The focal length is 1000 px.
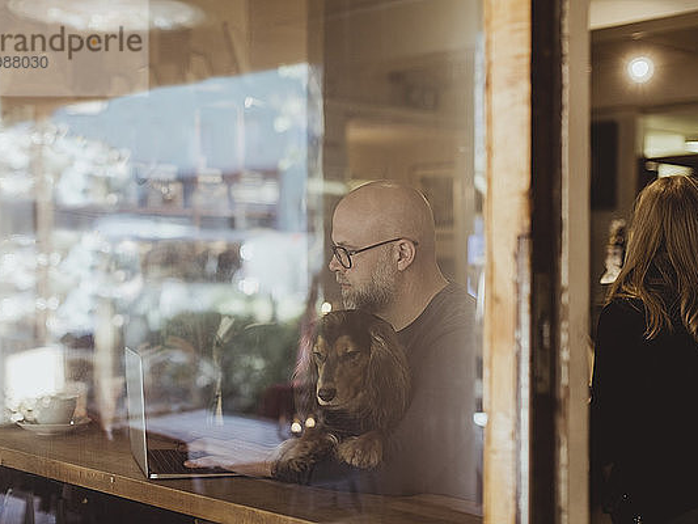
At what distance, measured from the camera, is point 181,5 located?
1770mm

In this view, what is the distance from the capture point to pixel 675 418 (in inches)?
70.0

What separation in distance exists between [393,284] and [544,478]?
1.58 ft

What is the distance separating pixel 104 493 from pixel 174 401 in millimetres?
192

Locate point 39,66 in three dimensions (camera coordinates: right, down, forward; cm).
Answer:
(-50, -32, 163)

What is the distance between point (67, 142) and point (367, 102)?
51 centimetres

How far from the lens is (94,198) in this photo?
162 centimetres

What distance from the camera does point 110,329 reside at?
1.67 meters

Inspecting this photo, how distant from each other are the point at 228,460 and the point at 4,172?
65 centimetres

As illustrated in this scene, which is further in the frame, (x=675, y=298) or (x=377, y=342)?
(x=675, y=298)

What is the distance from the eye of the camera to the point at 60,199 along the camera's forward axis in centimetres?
162

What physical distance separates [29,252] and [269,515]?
0.68 metres

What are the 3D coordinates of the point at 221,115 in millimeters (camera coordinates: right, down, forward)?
(-227, -261, 1785)

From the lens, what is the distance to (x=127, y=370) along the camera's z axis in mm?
1664

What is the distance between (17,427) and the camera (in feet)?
5.24

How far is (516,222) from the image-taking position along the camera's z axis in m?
0.89

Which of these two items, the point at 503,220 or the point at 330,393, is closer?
the point at 503,220

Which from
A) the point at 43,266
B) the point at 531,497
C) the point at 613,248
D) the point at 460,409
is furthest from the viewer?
the point at 613,248

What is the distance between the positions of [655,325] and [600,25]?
1.55 metres

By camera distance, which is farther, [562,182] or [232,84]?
[232,84]

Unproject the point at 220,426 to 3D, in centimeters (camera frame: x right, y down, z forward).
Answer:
(-20, 25, 153)

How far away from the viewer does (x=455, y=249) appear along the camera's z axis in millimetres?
1184

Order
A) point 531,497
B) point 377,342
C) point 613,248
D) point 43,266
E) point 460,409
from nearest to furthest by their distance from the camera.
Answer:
point 531,497 → point 460,409 → point 377,342 → point 43,266 → point 613,248
